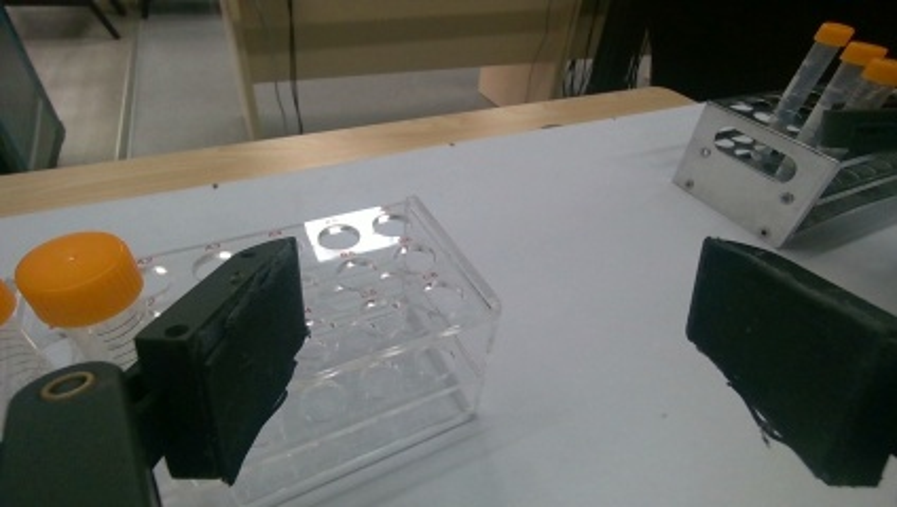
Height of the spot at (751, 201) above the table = 2.3cm
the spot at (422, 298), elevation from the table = 7.0cm
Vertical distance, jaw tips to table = 12.1cm
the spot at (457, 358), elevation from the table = 3.8cm
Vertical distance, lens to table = 19.3cm
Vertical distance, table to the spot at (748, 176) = 3.7cm
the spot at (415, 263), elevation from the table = 7.0cm
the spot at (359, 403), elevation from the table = 2.9cm
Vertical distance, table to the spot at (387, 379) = 3.6cm
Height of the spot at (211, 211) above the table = 0.0cm
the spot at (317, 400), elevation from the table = 4.0cm
